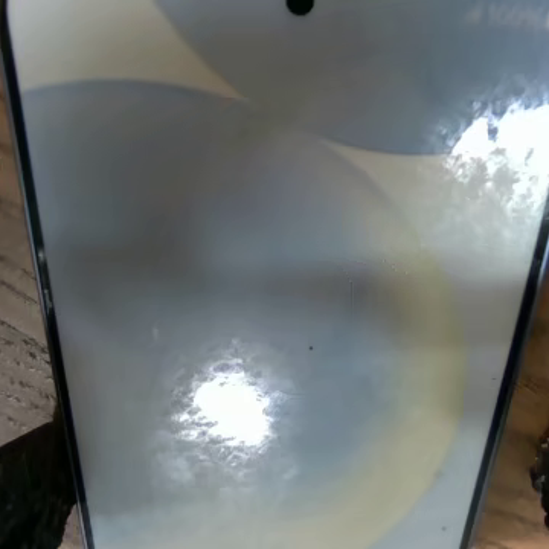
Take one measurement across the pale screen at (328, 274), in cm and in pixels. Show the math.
Actual size ≈ 8.4 cm
Edge pixels: (38, 274), (543, 274)
Apparent size = 543 − 38 = 505 px
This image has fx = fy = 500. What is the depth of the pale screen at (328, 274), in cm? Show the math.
Depth = focal length × actual size / apparent size = 500 × 8.4 / 505 = 8.3 cm
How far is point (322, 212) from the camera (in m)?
0.077
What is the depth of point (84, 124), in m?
0.072
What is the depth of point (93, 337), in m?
0.085
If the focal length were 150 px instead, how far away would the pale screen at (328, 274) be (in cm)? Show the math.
Depth = focal length × actual size / apparent size = 150 × 8.4 / 505 = 2.5 cm
